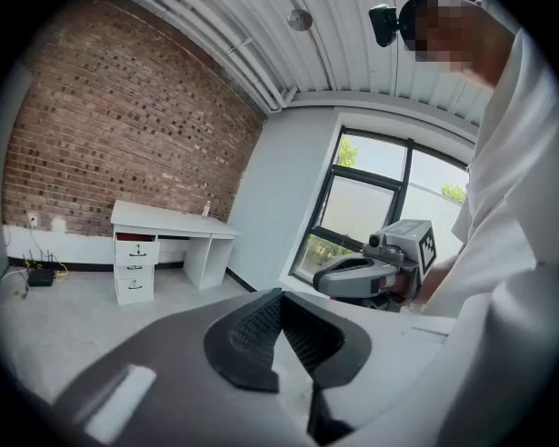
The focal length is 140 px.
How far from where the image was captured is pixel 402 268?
145 millimetres

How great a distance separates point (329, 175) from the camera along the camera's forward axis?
166.0cm

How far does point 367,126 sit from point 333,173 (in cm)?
82.6

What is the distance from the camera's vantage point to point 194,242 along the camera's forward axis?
56.81 inches

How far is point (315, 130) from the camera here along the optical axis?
154.0cm

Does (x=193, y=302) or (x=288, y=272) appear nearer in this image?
(x=193, y=302)

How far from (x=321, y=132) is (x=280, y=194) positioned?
3.150 feet

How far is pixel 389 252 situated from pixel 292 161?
5.574 ft

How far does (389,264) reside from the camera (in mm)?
158

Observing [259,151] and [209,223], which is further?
[259,151]

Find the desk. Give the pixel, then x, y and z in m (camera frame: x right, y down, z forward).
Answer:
[168,221], at (-0.958, -0.022, 1.005)

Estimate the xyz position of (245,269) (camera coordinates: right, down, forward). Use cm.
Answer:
(-46.6, 63.5, 181.6)

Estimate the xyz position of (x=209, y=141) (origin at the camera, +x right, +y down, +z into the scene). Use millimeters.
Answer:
(-836, -985, 1404)

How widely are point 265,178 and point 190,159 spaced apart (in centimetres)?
96.0

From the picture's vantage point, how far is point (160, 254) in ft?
4.250

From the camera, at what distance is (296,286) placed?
1577 millimetres

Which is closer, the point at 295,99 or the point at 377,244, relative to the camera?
the point at 377,244

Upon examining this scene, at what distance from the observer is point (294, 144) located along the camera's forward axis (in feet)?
5.453
